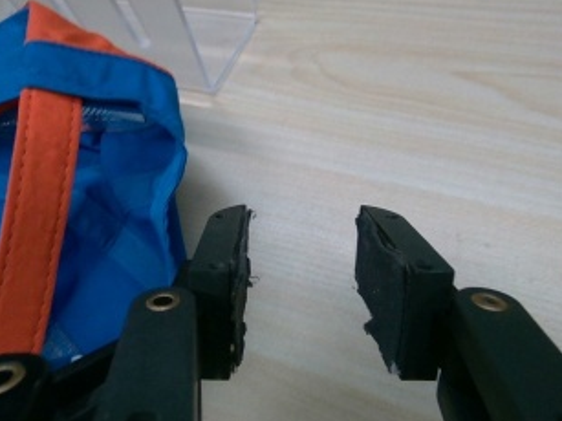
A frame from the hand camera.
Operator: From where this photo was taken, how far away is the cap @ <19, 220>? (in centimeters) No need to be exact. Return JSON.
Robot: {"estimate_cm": 9}
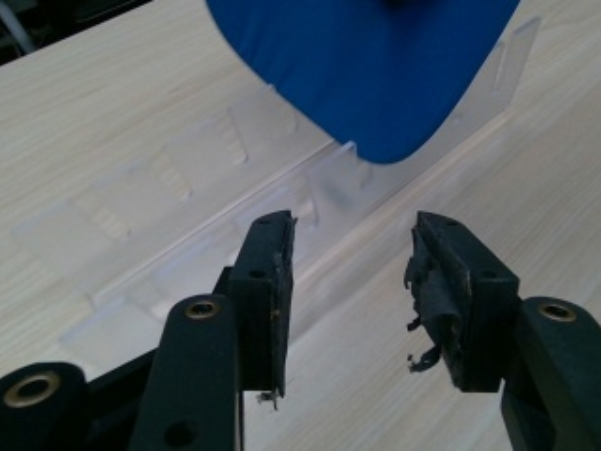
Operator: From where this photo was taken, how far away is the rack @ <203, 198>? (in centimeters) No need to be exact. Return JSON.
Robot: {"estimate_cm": 24}
